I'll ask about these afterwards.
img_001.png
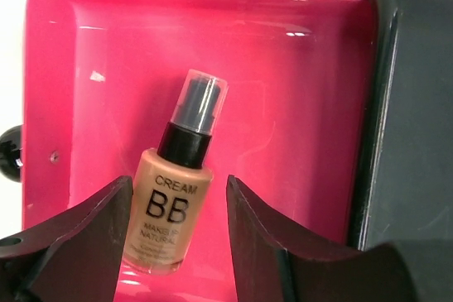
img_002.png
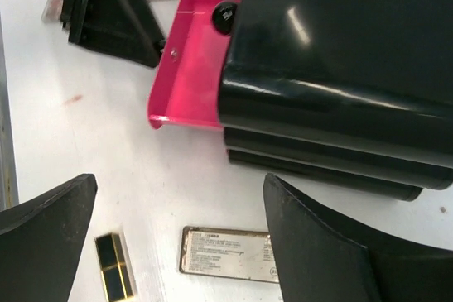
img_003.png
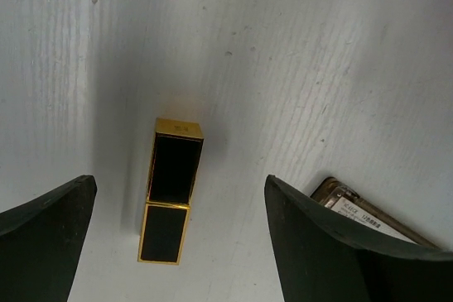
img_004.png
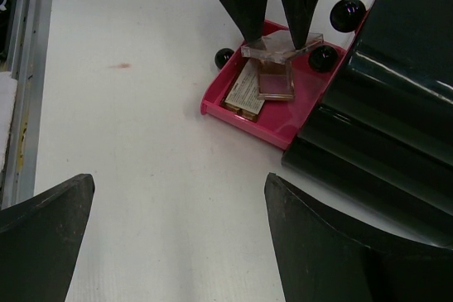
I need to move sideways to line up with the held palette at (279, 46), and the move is 10.7 cm to the right.
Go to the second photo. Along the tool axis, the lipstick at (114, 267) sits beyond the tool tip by 4.2 cm.
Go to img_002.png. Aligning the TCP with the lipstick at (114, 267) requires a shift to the left.
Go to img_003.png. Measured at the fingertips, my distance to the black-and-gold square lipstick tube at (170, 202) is 1.5 cm.
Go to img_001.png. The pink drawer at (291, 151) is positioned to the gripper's right.
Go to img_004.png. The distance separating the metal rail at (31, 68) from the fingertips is 39.4 cm.
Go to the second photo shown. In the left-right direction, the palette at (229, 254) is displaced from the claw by 4.7 cm to the right.
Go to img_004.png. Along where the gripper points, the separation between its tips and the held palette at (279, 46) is 25.1 cm.
